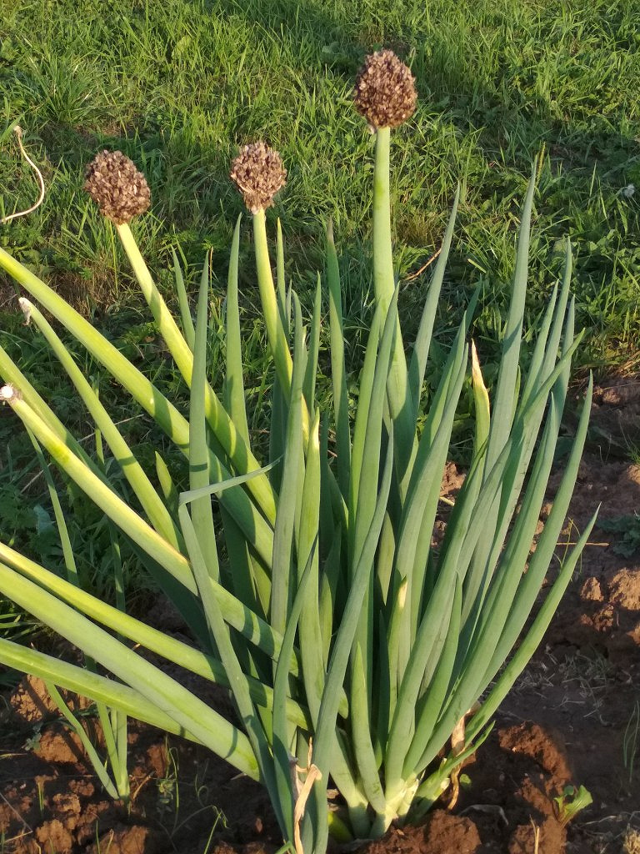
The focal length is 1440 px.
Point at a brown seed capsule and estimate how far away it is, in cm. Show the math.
Location: (385, 91)
Edge pixels: (382, 50), (388, 127)
Apparent span = sqrt((388 - 382)**2 + (127 - 50)**2) = 77 px
Actual span ~ 5.1 cm
Depth = focal length * actual span / apparent span = 1440 * 5.1 / 77 = 95.4 cm
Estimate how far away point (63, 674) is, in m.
0.910
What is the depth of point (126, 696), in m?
0.944
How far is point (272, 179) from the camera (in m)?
0.973
